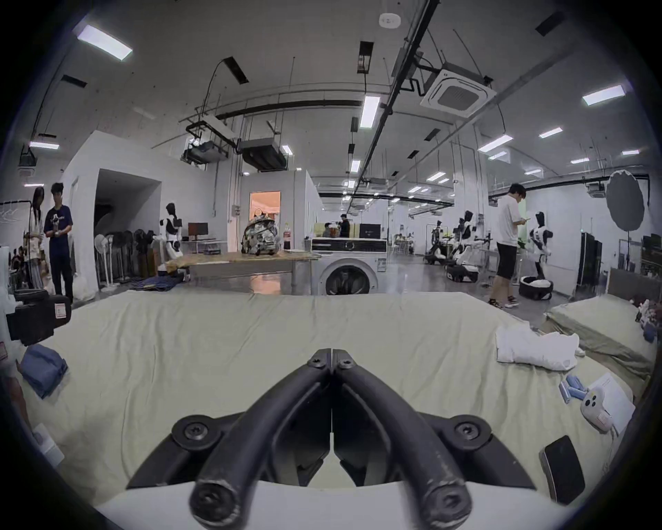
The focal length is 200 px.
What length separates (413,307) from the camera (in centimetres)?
78.7

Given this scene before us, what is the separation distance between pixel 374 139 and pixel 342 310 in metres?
5.664

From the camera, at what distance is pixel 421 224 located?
23.566 ft

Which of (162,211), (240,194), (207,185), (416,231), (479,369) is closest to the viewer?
(479,369)

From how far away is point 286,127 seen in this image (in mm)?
6128

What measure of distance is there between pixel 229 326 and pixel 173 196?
5.537 metres

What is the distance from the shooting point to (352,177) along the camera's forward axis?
8.092 m

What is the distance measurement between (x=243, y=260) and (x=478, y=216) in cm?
702.1

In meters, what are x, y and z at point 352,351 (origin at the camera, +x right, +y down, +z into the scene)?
(0.056, 0.228, 0.487)

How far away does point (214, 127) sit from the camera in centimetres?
315.2

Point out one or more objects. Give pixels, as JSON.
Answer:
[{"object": "phone", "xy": [561, 468]}, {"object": "small white controller", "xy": [596, 409]}, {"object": "crumpled white garment", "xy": [534, 345]}]

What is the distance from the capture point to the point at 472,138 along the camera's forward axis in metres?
4.818

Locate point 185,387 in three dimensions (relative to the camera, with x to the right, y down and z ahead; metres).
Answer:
(-0.307, 0.257, 0.284)

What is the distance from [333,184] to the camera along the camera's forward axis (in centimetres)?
833.5

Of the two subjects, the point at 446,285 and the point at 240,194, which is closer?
the point at 446,285

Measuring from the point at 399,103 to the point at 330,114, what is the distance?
2374 millimetres

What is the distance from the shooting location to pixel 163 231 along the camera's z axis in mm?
2788

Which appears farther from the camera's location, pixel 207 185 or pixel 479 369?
pixel 207 185
